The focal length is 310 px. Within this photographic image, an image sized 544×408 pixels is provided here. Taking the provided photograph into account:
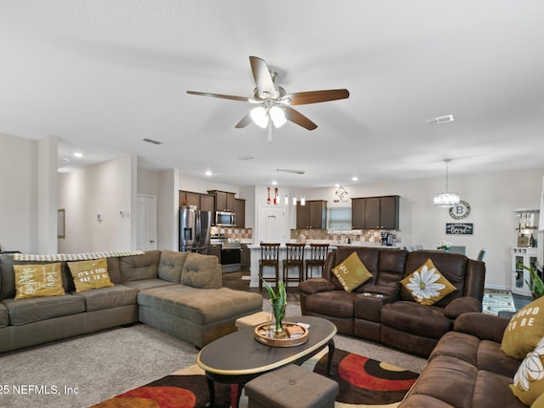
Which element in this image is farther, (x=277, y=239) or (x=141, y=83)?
(x=277, y=239)

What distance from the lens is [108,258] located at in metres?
4.41

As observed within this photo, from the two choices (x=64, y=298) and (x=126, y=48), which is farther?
(x=64, y=298)

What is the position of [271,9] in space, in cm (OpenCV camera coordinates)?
(0, -123, 192)

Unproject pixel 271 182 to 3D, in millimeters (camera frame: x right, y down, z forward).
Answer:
(-20, -670, 9340)

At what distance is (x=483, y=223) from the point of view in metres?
7.15

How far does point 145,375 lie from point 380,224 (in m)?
7.28

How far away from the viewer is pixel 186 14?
6.59ft

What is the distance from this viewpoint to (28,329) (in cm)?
325

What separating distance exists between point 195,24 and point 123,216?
16.2 ft

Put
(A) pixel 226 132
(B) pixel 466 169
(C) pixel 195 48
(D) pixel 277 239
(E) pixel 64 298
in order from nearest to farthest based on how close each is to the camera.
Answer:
(C) pixel 195 48 < (E) pixel 64 298 < (A) pixel 226 132 < (B) pixel 466 169 < (D) pixel 277 239

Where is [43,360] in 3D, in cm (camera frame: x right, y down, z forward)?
(-221, 152, 303)

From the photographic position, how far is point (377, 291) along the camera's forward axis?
378cm

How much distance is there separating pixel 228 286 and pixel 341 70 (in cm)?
530

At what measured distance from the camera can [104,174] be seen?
22.3 ft

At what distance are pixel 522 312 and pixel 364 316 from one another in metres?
1.66

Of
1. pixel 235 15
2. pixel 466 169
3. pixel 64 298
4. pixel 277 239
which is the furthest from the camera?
pixel 277 239

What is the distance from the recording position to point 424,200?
319 inches

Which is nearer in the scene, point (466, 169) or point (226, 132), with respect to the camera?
point (226, 132)

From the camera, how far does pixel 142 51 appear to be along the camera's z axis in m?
2.43

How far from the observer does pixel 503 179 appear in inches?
273

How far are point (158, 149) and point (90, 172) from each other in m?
2.77

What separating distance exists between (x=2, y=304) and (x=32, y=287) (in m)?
0.32
